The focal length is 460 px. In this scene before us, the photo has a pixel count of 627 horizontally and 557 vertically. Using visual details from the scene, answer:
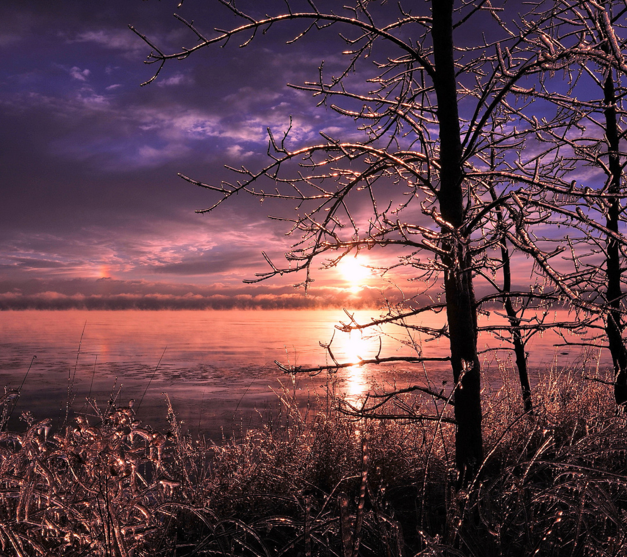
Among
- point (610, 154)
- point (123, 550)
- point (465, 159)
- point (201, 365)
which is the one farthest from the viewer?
point (201, 365)

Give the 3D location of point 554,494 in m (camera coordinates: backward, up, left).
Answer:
(-2.55, -1.21, -1.35)

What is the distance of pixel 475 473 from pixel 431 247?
71.5 inches

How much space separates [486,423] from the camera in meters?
6.11

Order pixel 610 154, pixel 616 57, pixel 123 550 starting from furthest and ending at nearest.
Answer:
pixel 610 154
pixel 616 57
pixel 123 550

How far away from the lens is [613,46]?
2.93 meters

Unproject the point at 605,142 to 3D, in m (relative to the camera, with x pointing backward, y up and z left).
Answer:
(-6.19, 1.85, -3.97)

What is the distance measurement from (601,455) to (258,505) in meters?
2.92

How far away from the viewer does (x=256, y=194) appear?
4.00m

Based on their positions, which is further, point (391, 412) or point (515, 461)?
point (391, 412)

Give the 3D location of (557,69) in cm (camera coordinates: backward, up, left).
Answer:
(-350, 161, -187)

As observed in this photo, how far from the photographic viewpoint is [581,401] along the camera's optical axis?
7352mm

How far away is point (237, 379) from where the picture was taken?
51.5ft

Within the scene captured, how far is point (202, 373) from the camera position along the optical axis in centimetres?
1795

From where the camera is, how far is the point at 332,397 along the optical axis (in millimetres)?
4766

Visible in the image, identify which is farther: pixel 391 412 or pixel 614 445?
pixel 391 412

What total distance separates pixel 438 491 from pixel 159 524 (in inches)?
104

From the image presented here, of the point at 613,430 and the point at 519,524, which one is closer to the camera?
the point at 519,524

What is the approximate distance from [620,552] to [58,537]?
2.79 metres

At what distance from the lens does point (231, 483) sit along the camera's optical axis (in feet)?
13.6

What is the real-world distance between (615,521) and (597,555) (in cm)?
42

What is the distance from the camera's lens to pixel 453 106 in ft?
13.1

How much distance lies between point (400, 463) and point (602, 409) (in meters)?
3.57
